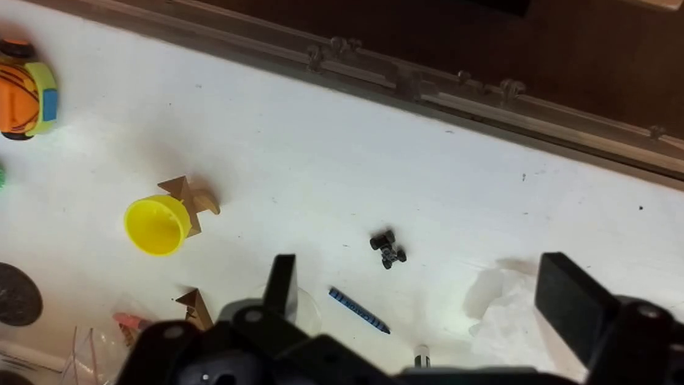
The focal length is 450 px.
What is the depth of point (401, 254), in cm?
47.4
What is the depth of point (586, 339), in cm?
13.0
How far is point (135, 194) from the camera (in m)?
0.504
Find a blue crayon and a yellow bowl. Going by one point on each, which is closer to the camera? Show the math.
Blue crayon: pixel (339, 296), depth ≈ 50.8 cm
Yellow bowl: pixel (156, 214), depth ≈ 44.4 cm
Compare the depths: 44.4 < 50.8
Answer: yellow bowl
